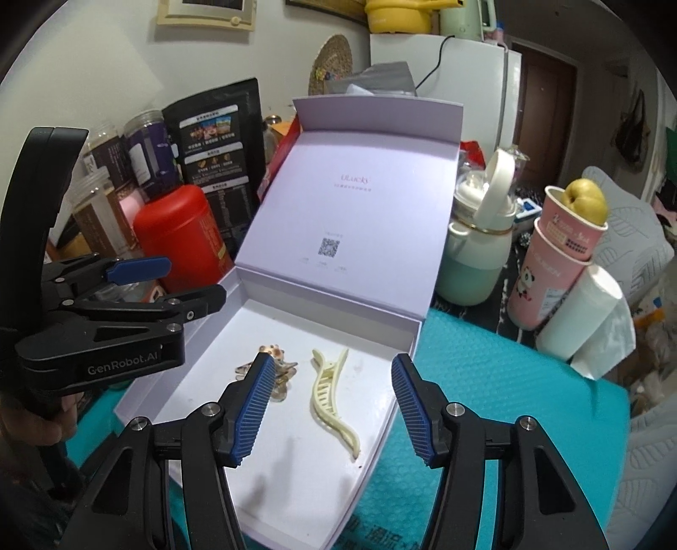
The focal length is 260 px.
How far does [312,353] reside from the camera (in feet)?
0.886

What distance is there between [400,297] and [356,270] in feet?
0.162

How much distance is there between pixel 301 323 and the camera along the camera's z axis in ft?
0.977

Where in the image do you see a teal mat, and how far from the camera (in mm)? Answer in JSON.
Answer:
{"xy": [486, 380], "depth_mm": 225}

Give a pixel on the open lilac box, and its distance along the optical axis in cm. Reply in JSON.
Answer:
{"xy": [374, 374], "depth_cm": 24.9}

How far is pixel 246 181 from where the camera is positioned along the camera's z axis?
317mm

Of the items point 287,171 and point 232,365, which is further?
point 287,171

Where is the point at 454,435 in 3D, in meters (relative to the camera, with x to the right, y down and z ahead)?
(0.038, 0.046, 0.066)

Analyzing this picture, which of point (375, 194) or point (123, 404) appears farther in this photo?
point (375, 194)

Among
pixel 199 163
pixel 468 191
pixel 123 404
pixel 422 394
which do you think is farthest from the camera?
pixel 199 163

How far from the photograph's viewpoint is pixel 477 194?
22.4 centimetres

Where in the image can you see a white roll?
(580, 313)

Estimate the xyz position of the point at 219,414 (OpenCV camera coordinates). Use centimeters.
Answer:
(-3.7, 4.2, 7.3)

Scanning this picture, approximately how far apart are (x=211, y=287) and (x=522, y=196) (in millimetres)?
713

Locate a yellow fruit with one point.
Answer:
(585, 207)

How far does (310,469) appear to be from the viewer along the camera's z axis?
185mm

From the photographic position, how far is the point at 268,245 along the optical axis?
0.287 m

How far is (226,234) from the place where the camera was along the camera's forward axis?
35.0cm

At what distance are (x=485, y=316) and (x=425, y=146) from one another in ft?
0.752

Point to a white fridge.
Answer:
[460,80]

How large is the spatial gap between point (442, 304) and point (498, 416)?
160 millimetres

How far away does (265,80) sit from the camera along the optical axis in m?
0.461
